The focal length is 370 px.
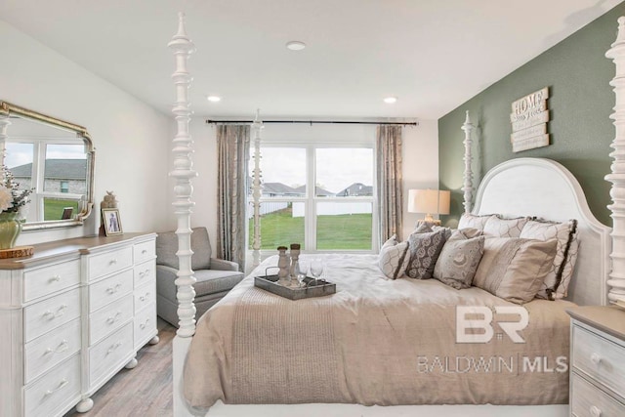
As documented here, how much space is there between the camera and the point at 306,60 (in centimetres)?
285

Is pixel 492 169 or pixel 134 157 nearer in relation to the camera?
pixel 492 169

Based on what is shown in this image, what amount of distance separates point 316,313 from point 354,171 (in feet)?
11.3

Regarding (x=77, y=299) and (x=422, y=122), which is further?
(x=422, y=122)

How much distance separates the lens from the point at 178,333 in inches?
73.6

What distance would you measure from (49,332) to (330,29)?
2460 mm

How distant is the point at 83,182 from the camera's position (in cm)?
308

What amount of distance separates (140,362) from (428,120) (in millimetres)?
4309

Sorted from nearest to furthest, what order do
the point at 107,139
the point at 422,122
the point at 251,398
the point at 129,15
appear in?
the point at 251,398 → the point at 129,15 → the point at 107,139 → the point at 422,122

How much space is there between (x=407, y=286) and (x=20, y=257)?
7.34 ft

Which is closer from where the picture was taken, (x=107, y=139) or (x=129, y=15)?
(x=129, y=15)

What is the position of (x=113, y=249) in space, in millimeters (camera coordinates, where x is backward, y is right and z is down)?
(-2688, -1461, 301)

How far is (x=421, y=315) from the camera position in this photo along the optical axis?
1.89 meters

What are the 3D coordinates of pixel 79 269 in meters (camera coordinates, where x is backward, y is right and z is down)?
(-2.33, -1.49, 0.39)

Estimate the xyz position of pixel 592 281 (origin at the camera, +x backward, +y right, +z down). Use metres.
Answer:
(-2.14, 1.64, 0.43)

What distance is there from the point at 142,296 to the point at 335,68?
2.52 m

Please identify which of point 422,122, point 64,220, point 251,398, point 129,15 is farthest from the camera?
point 422,122

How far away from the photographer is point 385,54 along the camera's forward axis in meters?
2.73

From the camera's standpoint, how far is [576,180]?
2.35 m

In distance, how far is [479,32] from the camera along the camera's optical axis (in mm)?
2375

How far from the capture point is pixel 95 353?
8.05 ft

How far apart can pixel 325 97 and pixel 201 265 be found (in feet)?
7.90

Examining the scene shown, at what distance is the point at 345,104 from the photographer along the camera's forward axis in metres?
4.13
